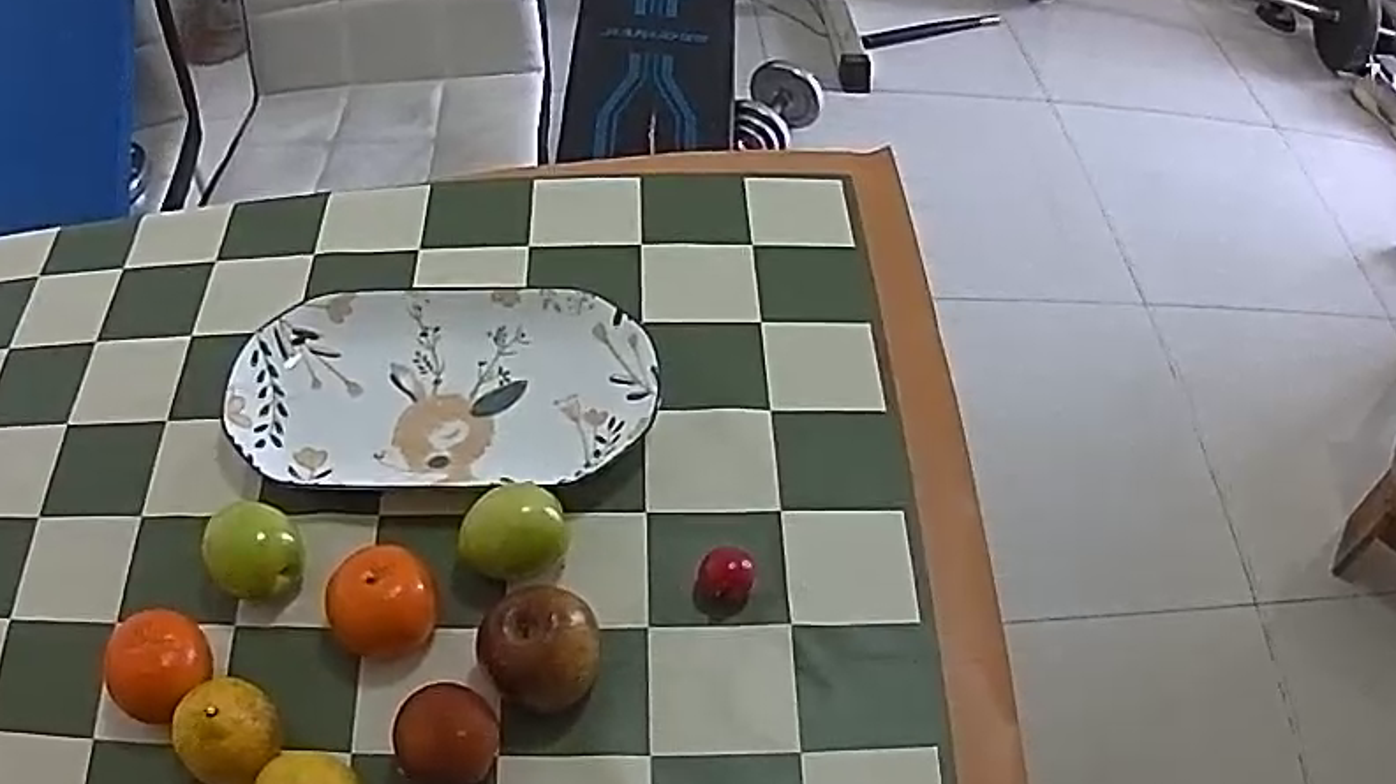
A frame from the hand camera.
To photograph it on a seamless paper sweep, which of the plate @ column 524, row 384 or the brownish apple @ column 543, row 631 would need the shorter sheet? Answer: The brownish apple.
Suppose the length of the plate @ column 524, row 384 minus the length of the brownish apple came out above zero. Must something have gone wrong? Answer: No.
